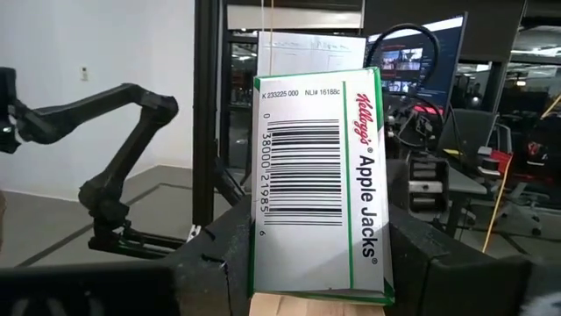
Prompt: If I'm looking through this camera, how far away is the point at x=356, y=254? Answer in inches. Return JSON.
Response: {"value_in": 3.2}

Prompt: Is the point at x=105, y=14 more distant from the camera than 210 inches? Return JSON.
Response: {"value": false}

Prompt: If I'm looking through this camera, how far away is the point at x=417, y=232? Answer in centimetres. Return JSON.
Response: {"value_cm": 7.3}

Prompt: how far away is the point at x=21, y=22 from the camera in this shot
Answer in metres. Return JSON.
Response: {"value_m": 2.375}

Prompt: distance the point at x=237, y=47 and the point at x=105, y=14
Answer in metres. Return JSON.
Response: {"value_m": 1.421}

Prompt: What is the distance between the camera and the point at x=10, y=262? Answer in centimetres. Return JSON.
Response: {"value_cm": 178.7}

